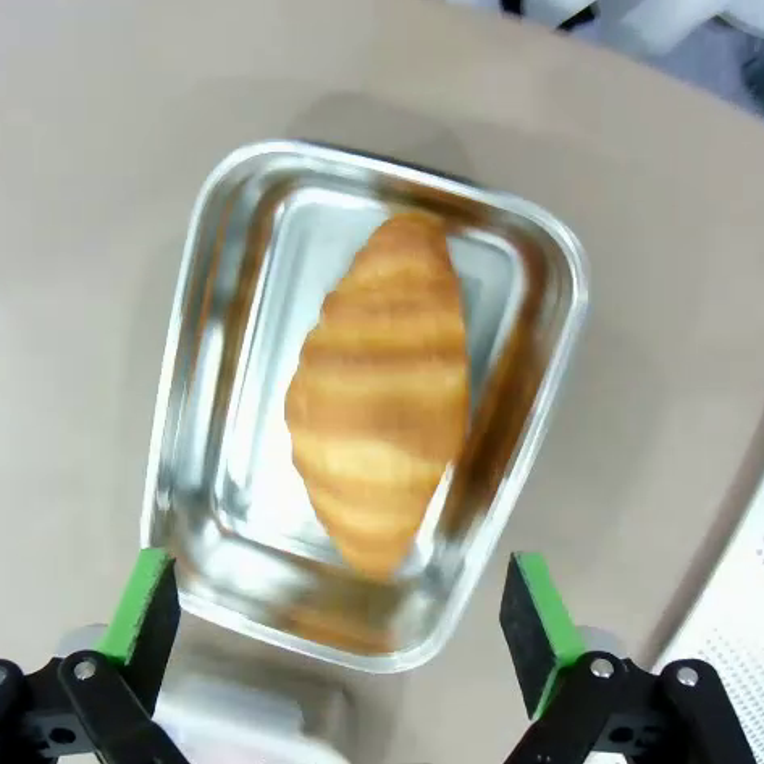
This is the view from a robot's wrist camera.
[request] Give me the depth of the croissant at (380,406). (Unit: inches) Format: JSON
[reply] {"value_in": 7.7}
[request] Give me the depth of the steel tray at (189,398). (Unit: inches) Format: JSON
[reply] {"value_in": 8.7}
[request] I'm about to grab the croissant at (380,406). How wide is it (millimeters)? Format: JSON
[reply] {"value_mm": 66}
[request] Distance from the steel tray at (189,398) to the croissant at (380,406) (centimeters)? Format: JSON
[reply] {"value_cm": 7.6}
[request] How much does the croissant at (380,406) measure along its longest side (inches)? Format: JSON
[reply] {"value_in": 4.4}
